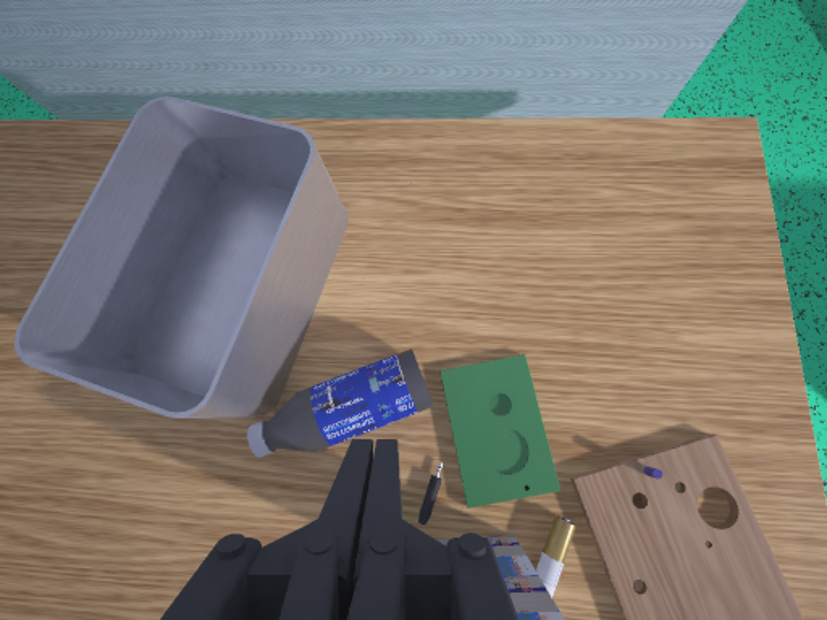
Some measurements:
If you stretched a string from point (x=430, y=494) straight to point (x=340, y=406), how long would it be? about 4.6in
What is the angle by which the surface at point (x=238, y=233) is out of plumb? about 90 degrees
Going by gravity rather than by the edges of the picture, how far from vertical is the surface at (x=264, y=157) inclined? about 0 degrees
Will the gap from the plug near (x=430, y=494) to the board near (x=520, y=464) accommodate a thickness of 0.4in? yep
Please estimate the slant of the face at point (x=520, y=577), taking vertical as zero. about 0 degrees
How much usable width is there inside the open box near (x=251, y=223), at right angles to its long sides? about 6.4in
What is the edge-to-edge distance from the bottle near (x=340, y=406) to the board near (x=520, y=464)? about 0.5in
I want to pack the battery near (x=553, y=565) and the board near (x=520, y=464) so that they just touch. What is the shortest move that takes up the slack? about 0.7in
